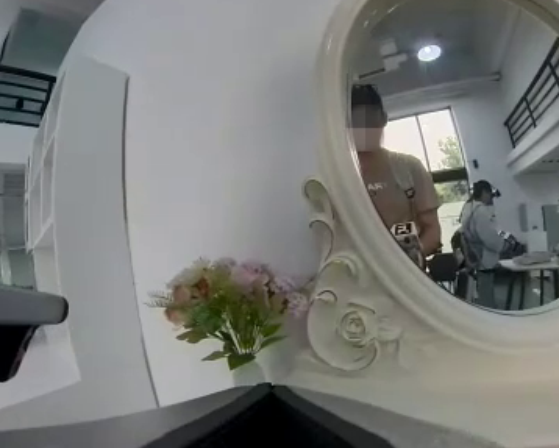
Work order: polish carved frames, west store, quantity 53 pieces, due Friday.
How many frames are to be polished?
53 pieces
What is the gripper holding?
The gripper doesn't appear to be holding anything.
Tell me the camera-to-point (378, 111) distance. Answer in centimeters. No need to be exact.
~35cm
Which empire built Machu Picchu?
The Inca Empire built Machu Picchu in the 15th century.
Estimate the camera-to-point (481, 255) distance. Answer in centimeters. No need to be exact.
~26cm
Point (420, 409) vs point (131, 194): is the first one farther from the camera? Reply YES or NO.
NO
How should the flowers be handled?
Hold them gently by the vase or stems so the petals aren't crushed.
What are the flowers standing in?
A pale vase
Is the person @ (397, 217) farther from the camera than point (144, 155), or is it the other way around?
Point (144, 155)
